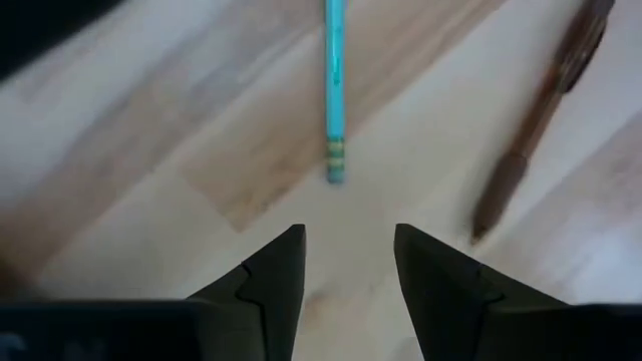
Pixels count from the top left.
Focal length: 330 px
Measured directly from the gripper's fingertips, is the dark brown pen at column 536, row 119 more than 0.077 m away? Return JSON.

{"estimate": true}

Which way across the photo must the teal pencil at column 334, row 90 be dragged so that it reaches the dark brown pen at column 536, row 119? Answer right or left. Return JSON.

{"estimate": "right"}

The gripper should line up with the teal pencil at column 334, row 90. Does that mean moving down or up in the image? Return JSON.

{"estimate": "up"}

